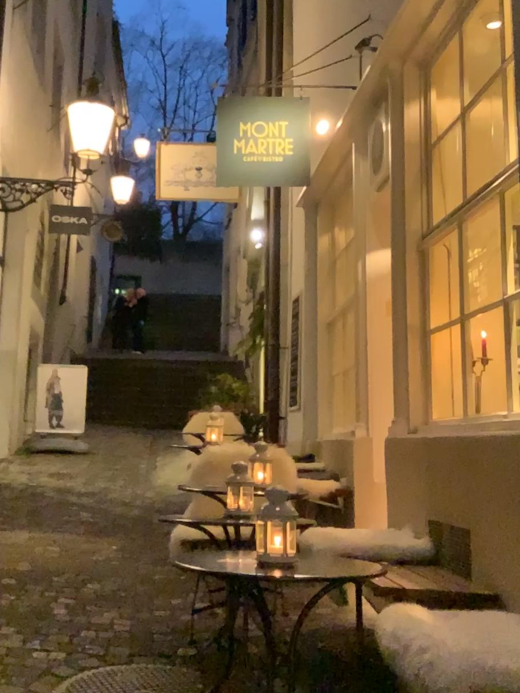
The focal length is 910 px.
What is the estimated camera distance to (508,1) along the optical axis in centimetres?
276

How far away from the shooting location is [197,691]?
3743 mm

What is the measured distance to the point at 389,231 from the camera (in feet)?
16.2

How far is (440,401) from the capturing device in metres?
4.28

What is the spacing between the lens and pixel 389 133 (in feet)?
16.2

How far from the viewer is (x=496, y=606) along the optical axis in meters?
3.06

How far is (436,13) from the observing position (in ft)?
13.7

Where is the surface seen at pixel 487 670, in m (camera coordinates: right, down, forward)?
(0.54, 0.78, 2.31)

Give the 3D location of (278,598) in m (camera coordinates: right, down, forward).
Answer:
(0.08, 1.15, 4.32)

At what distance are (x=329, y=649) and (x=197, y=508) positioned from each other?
0.98 meters

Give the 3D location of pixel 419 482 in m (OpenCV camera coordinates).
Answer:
(0.69, 0.59, 4.11)

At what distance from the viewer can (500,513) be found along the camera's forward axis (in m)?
3.09

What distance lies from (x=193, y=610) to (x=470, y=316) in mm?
2057

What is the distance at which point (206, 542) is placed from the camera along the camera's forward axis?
4.55 meters
